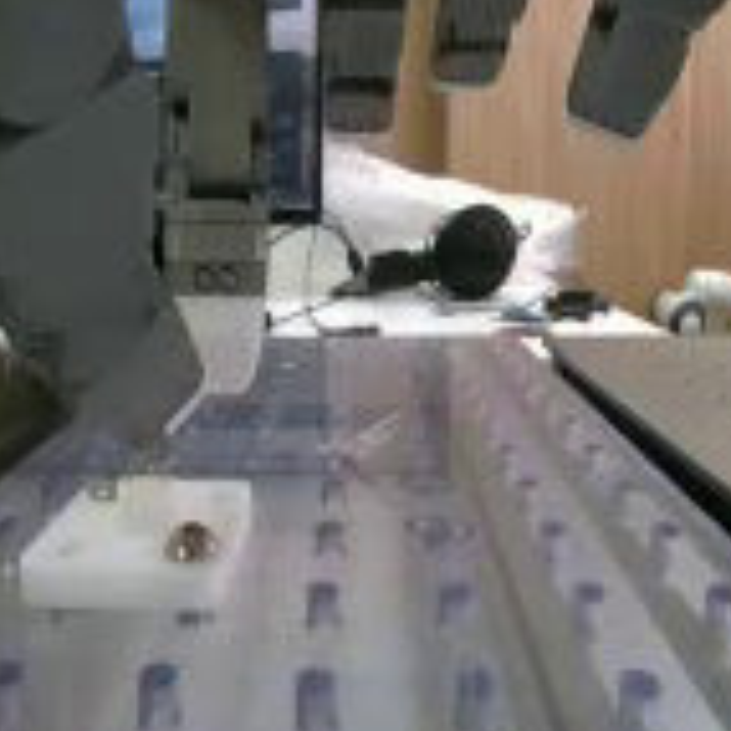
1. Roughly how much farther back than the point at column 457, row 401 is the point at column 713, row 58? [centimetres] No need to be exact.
229 cm
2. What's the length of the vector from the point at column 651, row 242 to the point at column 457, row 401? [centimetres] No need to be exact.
249 cm
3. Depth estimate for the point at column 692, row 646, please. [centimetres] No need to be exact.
12 cm
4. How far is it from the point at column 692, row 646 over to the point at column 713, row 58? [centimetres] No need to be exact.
283 cm
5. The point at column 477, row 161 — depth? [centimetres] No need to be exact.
246 cm
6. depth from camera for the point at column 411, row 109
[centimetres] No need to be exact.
262 cm
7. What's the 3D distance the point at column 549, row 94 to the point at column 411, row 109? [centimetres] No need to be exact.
50 cm
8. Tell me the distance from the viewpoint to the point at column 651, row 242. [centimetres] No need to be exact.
252 cm
